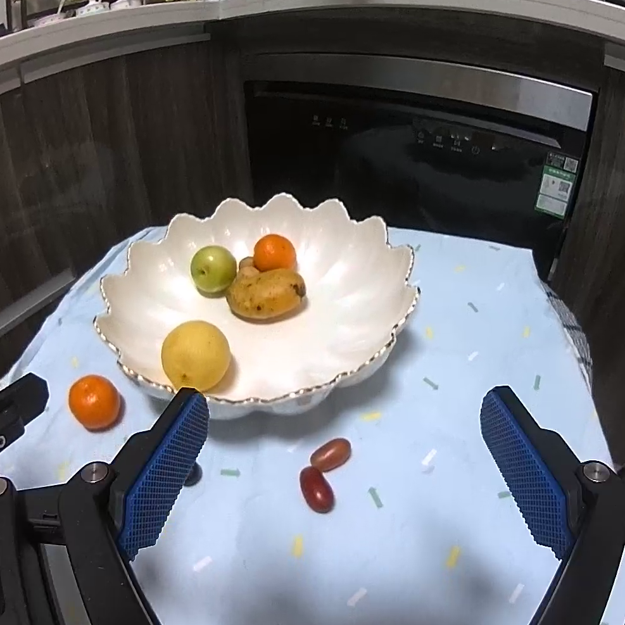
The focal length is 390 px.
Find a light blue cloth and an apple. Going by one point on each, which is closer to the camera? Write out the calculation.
Light blue cloth: pixel (251, 579), depth ≈ 18.1 cm
Apple: pixel (213, 265), depth ≈ 37.0 cm
Depths: 18.1 < 37.0
Closer: light blue cloth
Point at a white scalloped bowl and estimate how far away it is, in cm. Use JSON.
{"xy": [361, 296], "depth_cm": 38.0}
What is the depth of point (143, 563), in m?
0.178
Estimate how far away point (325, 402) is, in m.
0.297
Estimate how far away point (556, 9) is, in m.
0.306
